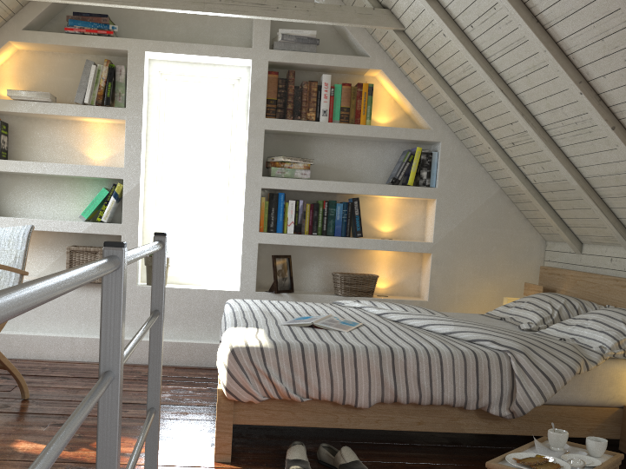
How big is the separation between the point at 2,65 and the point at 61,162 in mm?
639

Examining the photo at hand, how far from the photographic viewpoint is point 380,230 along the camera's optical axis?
15.6 ft

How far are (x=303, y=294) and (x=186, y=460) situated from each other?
6.43ft

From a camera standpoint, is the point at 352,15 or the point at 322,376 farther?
the point at 352,15

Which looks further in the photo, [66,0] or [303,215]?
[303,215]

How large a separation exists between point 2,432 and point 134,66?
7.56 feet

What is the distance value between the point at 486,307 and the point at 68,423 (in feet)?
13.3

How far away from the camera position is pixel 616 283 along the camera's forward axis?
358 centimetres

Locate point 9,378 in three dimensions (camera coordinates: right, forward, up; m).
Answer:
(-1.54, 3.77, -0.73)

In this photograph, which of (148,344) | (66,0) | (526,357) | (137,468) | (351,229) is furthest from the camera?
(351,229)

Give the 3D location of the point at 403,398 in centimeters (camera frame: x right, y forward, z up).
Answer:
(32, 268, -58)

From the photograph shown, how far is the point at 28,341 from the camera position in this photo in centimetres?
427

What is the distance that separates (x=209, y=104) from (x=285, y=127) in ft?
1.96

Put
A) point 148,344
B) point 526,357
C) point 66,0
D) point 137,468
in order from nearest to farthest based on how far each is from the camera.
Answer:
point 137,468
point 526,357
point 66,0
point 148,344

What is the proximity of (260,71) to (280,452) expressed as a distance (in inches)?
94.6

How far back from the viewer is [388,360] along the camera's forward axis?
2.67 metres

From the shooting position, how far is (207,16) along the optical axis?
182 inches

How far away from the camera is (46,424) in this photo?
299cm

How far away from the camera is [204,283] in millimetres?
4650

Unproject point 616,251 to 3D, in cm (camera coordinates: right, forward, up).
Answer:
(149, 383, -9)

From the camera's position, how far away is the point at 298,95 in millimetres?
4523

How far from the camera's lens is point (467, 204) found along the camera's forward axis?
15.1ft

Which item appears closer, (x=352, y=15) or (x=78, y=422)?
(x=78, y=422)
